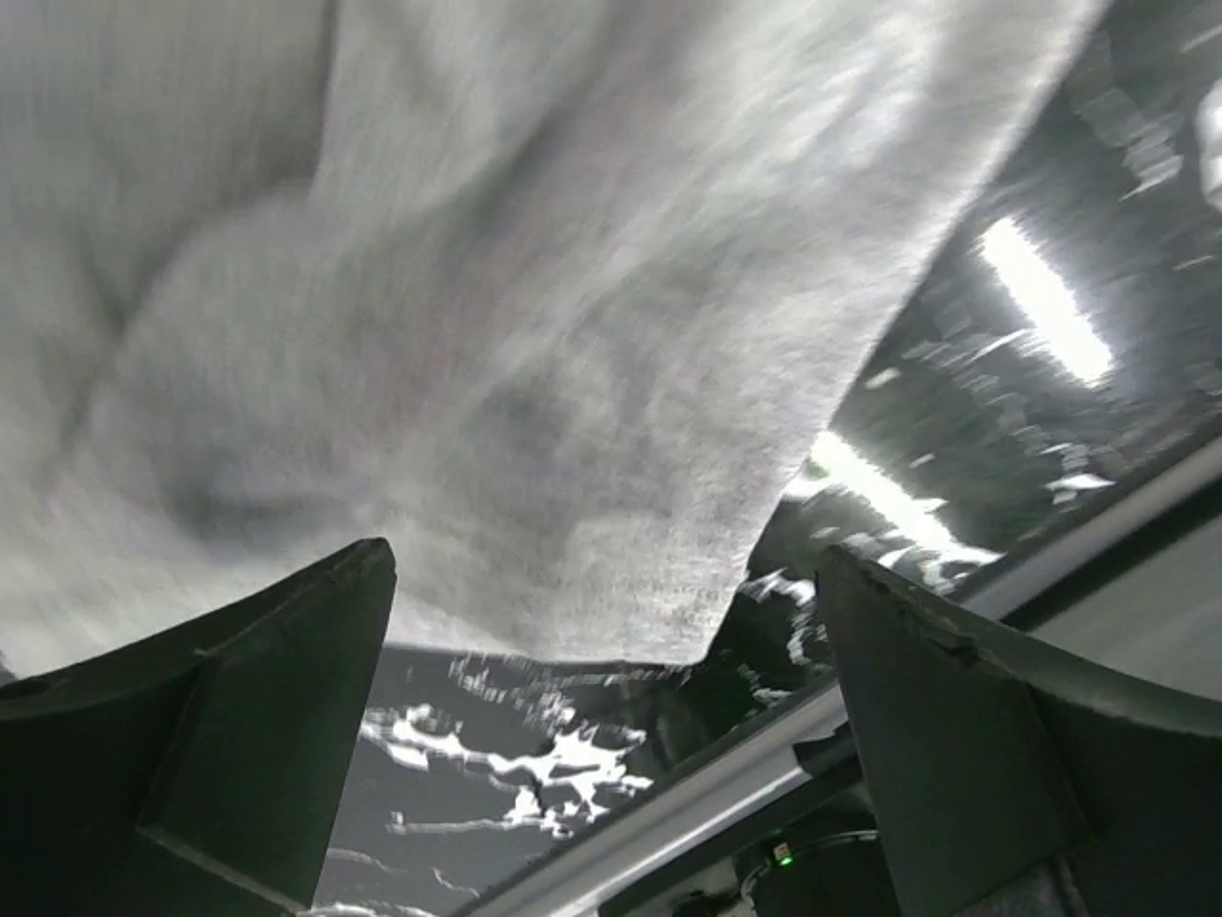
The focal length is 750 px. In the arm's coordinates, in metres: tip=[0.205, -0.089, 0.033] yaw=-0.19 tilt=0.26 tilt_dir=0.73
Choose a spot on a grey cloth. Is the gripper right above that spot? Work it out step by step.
Grey cloth: at (510, 287)
Where the gripper would land: (602, 551)
Error right in the image ≈ -0.014 m
Error up in the image ≈ 0.056 m
Image right, in the arm's axes = (cos(yaw), sin(yaw)) = (cos(-0.19), sin(-0.19)) = (0.982, -0.189)
Image up, in the arm's axes = (-sin(yaw), cos(yaw)) = (0.189, 0.982)
Move = error right × image right + error up × image up = -0.014 × (0.982, -0.189) + 0.056 × (0.189, 0.982) = (-0.003, 0.058) m
New position = tip + move = (0.205, -0.089) + (-0.003, 0.058) = (0.202, -0.031) m
Length of the move = √((-0.003)² + 0.058²) = 0.058 m
Lined up (within 0.02 m)? 0.058 ≥ 0.02, so no
